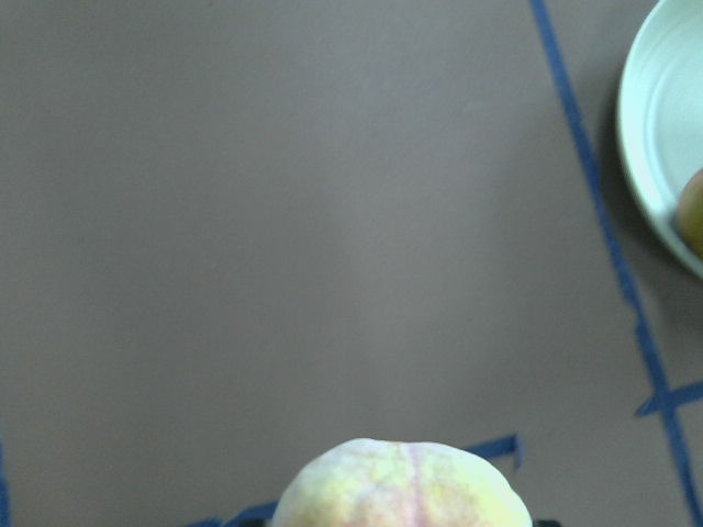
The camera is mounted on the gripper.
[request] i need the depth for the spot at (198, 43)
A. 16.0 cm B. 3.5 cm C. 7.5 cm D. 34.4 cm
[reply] D
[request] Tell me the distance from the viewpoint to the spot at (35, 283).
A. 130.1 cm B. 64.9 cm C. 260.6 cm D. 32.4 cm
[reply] D
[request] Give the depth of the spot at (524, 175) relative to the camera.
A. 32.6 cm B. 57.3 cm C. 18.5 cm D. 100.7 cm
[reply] A
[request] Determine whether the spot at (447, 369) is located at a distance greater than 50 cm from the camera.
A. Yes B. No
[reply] B
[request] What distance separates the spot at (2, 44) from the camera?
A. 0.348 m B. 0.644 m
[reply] A
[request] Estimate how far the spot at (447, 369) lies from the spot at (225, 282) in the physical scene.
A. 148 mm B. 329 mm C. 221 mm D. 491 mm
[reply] A
